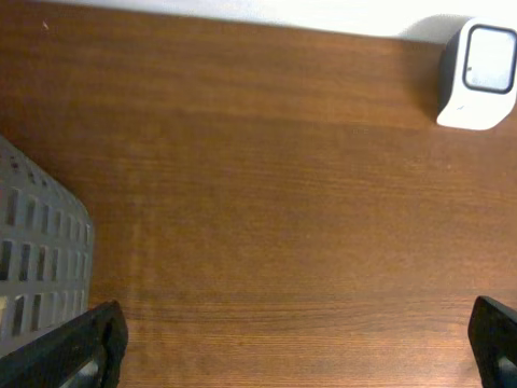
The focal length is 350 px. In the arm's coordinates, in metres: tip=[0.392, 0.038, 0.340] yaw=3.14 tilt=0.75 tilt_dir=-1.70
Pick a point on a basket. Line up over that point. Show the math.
Basket: pixel (23, 221)
Going straight down, the gripper lands at: (266, 303)
Offset right in the image ≈ -0.174 m
Offset up in the image ≈ 0.054 m
Image right, in the arm's axes = (cos(yaw), sin(yaw)) = (cos(3.14), sin(3.14)) = (-1.000, 0.002)
Image up, in the arm's axes = (-sin(yaw), cos(yaw)) = (-0.002, -1.000)
Move = offset right × image right + offset up × image up = -0.174 × (-1.000, 0.002) + 0.054 × (-0.002, -1.000) = (0.174, -0.054) m
Target = tip + move = (0.392, 0.038) + (0.174, -0.054) = (0.566, -0.016) m
Distance to move = √(0.174² + (-0.054)²) = 0.182 m
Already lined up (within 0.02 m)? 0.182 ≥ 0.02, so no
